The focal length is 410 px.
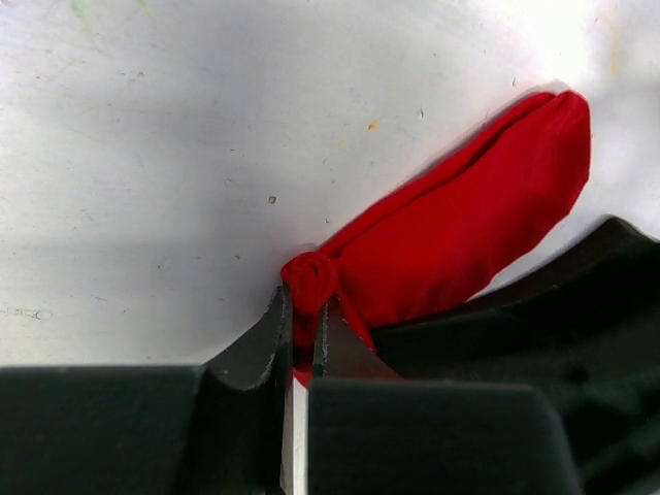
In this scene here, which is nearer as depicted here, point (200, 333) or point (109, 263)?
point (109, 263)

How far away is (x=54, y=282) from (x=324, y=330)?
0.254 ft

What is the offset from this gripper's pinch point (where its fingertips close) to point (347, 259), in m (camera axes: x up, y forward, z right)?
(0.014, 0.009, 0.013)

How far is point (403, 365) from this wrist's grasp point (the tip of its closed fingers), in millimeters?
53

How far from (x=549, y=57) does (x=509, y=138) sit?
3.8 cm

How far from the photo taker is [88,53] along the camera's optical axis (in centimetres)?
9.2

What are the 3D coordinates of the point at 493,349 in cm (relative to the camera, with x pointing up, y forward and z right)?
(-3.9, 15.9, 6.5)

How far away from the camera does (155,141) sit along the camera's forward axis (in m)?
0.11

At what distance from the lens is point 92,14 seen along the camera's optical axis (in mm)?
90

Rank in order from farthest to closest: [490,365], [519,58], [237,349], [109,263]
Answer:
[519,58]
[490,365]
[109,263]
[237,349]

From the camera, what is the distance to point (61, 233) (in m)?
0.11

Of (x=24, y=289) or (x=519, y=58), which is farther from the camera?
(x=519, y=58)

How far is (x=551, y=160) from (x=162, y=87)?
0.560ft

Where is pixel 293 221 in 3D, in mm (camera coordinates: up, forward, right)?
(10, 143, -12)

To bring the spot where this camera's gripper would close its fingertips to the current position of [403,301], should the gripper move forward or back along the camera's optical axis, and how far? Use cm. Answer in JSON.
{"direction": "forward", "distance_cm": 2.9}

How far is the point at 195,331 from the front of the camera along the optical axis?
144mm

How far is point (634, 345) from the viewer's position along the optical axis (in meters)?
0.12

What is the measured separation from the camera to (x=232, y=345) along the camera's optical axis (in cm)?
9.1

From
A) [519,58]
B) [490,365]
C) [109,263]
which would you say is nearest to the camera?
[109,263]

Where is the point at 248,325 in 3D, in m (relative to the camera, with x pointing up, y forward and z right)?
(-0.029, 0.155, -0.031)

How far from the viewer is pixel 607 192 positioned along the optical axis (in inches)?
10.07

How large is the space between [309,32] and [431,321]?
4.60 inches

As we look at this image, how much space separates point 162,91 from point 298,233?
0.07m

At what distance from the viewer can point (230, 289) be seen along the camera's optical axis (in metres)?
0.14

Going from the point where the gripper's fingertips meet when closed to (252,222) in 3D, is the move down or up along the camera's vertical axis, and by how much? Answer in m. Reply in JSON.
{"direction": "up", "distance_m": 0.027}

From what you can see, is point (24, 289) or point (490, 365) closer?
point (24, 289)

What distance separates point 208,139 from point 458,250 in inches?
4.71
